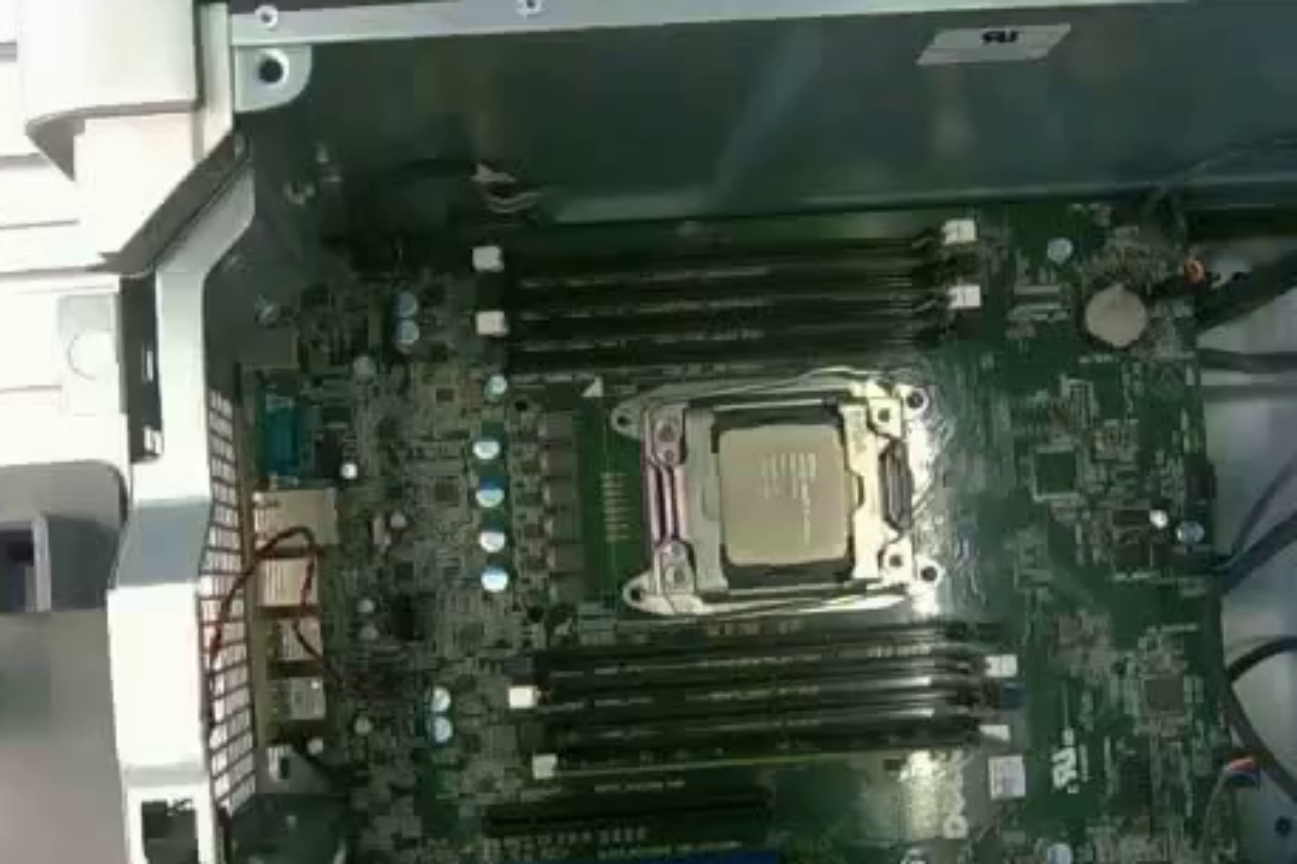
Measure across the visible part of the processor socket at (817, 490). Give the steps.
Actual span ≈ 8.5 cm
Edges: (647, 498), (913, 487)
Span in the image = √((913 - 647)² + (498 - 487)²) = 266 px
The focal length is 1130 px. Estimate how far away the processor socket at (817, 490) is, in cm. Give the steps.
Depth = focal length · actual span / span in the image = 1130 · 8.5 / 266 = 36.1 cm
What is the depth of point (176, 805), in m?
0.20
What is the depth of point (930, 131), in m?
0.30
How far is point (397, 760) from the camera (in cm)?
35.5
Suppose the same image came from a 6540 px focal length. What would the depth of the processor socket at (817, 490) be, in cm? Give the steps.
Depth = focal length · actual span / span in the image = 6540 · 8.5 / 266 = 209.0 cm
